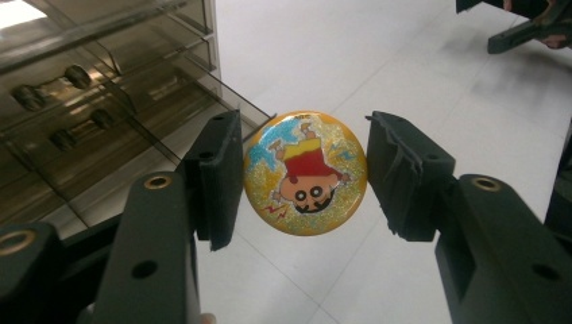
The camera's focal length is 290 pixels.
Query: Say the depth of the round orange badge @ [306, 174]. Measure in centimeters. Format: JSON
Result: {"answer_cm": 9.4}
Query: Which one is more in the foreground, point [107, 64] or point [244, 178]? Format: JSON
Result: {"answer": "point [244, 178]"}
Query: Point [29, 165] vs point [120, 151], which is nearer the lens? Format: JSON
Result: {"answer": "point [29, 165]"}
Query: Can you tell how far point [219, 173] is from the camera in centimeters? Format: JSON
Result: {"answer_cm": 7.7}
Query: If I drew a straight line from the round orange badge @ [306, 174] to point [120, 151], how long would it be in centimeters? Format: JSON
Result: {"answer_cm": 18.6}
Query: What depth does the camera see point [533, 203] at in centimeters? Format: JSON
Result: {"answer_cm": 25.3}
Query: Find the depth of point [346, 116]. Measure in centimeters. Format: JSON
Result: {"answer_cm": 28.9}
